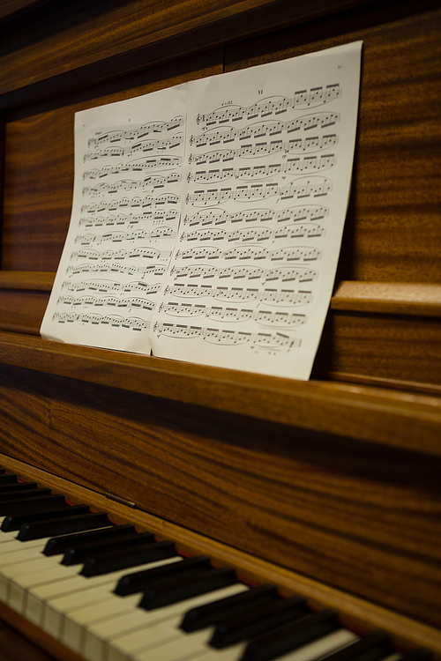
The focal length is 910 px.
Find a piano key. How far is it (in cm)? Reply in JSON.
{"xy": [83, 600], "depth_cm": 69.3}
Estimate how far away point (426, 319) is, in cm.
72.2
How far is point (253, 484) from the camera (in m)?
0.761
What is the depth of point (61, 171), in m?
1.081
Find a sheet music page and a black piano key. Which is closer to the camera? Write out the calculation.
Sheet music page: pixel (262, 214), depth ≈ 82.7 cm
Black piano key: pixel (228, 607), depth ≈ 68.4 cm
Comparison: 68.4 < 82.7
Answer: black piano key
